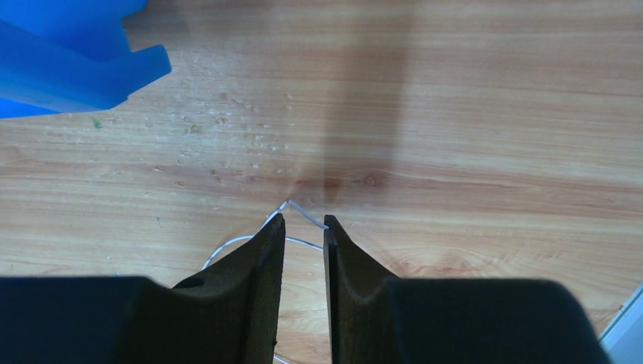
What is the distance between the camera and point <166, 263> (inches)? 7.3 inches.
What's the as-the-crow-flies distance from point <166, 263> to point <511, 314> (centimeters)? 19.1 centimeters.
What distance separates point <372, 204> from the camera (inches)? 6.1 inches.
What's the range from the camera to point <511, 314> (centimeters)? 3.1 centimeters.
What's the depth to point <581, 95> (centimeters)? 12.3 centimeters.
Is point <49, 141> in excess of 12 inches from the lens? No.
